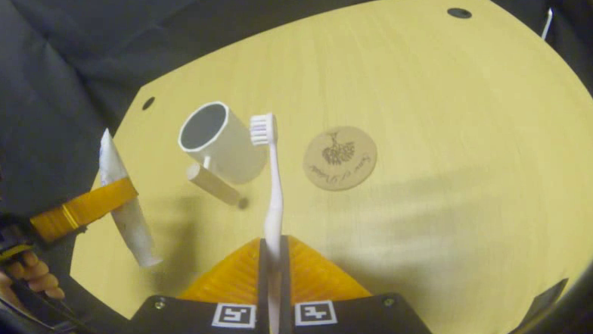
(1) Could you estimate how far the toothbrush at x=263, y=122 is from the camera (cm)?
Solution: 16 centimetres
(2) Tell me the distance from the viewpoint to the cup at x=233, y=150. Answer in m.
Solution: 0.29 metres
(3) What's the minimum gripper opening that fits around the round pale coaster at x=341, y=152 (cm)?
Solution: 9 centimetres
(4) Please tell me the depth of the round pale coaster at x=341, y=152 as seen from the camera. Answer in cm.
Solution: 30 centimetres
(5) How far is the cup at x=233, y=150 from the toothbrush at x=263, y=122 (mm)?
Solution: 134 millimetres
